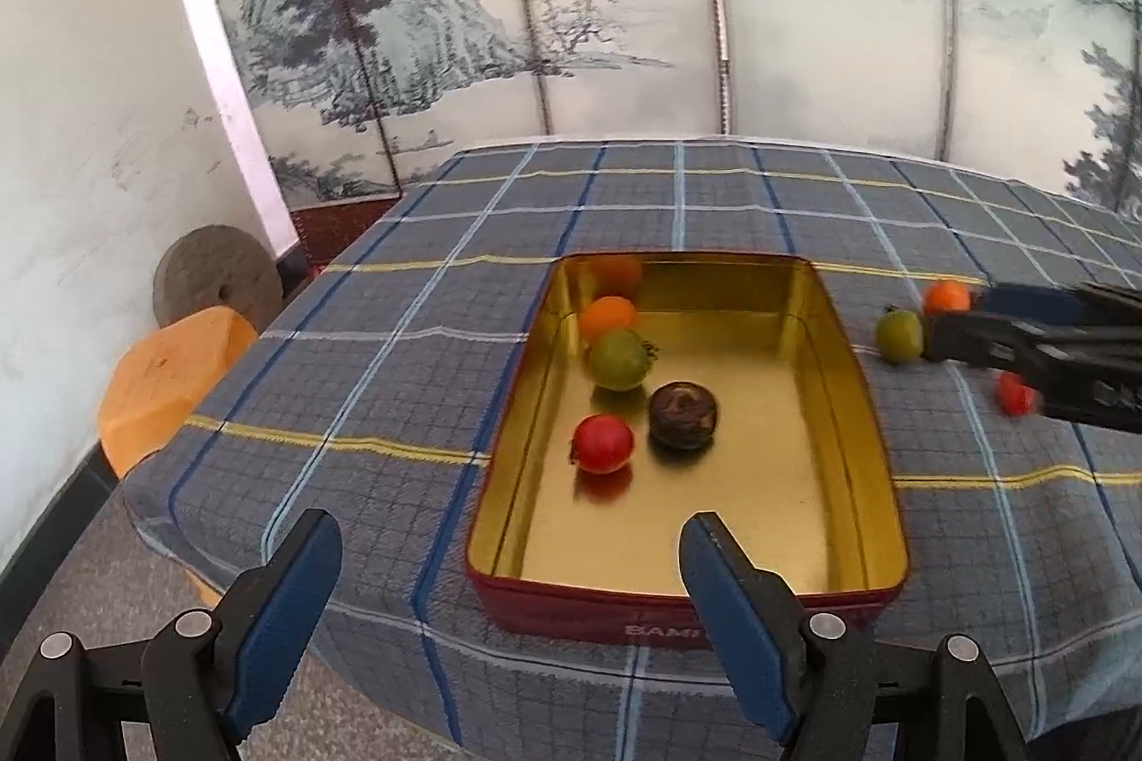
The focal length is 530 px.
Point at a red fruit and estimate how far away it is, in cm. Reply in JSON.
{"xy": [602, 444], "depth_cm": 24.9}
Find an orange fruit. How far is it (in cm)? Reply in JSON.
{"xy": [609, 316], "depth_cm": 31.7}
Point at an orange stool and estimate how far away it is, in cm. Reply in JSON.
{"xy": [173, 387], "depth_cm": 70.4}
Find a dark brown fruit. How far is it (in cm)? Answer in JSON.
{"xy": [683, 414], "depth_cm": 25.7}
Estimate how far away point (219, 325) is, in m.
0.817
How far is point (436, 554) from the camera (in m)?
0.246
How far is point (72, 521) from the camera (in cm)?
106.7
